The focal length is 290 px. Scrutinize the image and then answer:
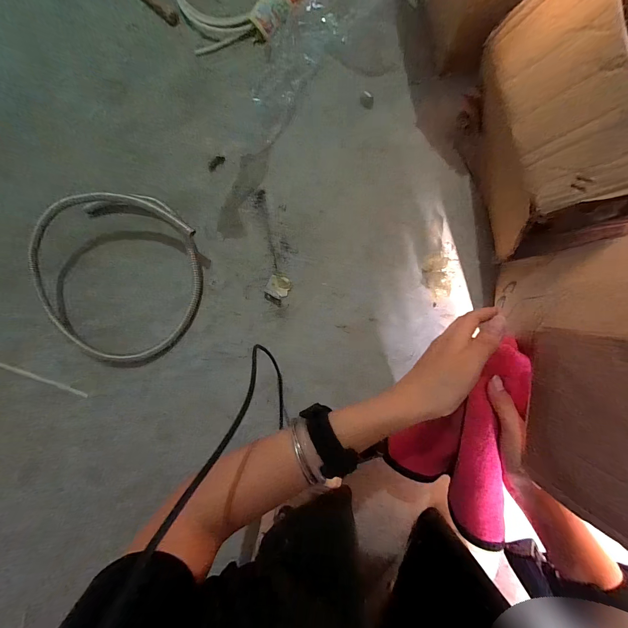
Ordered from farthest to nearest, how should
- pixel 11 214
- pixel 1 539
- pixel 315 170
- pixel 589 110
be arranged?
pixel 11 214
pixel 1 539
pixel 315 170
pixel 589 110

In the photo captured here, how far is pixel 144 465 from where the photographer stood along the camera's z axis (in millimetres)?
494

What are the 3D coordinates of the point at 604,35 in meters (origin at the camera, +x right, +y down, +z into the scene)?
(0.284, -0.273, 0.287)

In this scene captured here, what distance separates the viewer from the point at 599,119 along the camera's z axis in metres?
0.283

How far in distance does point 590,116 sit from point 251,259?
46.3cm

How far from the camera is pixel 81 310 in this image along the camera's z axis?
56.5 cm

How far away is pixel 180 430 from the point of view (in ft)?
1.651

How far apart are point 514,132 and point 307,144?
12.58 inches

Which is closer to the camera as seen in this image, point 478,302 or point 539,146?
point 539,146

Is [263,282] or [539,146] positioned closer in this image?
[539,146]

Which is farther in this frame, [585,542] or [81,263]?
[81,263]

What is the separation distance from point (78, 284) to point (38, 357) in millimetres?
160

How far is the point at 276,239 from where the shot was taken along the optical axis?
0.519 metres

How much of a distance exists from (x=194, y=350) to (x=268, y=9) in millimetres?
627

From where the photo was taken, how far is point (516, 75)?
34.5 centimetres

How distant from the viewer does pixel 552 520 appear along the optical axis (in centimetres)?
26.6

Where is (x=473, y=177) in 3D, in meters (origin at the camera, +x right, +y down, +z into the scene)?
(0.258, -0.220, 0.473)

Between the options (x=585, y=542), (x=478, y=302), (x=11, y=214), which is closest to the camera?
(x=585, y=542)

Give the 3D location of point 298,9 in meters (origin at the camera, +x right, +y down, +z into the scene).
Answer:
(-0.028, -0.546, 0.527)

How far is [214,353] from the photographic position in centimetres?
52.3

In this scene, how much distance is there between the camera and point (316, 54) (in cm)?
52.0

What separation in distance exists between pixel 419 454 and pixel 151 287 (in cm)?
53.3

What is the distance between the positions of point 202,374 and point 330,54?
0.605m
